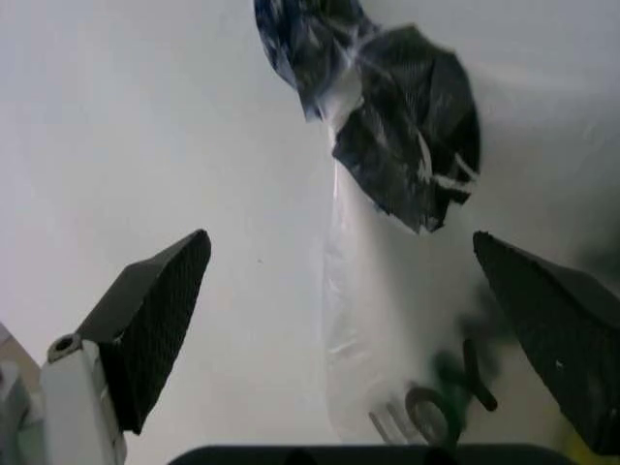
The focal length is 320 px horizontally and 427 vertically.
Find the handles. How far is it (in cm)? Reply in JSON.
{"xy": [407, 117], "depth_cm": 12.0}
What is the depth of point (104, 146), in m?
0.275
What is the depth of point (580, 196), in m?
0.113
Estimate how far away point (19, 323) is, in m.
0.571
